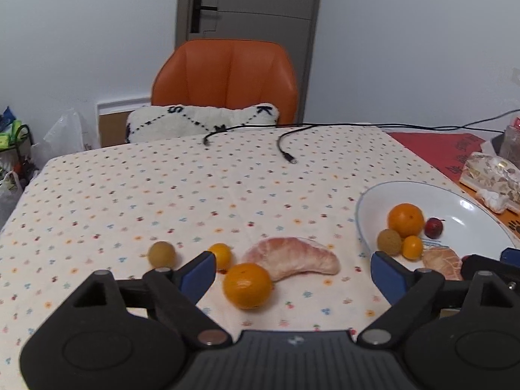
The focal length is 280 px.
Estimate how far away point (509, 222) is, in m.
0.374
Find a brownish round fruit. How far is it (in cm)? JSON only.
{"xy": [388, 240], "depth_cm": 26.9}
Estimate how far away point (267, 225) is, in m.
0.306
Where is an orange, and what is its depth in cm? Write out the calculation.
Location: (246, 284)
Opposite edges: (227, 272), (267, 299)
Apparent size = √((267 - 227)² + (299 - 272)²) = 48 px
Physical size ≈ 3.7 cm
Distance from the camera = focal length · physical size / apparent size = 280 · 3.7 / 48 = 21.6 cm
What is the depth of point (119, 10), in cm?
106.7
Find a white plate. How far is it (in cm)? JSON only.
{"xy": [469, 229], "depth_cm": 31.2}
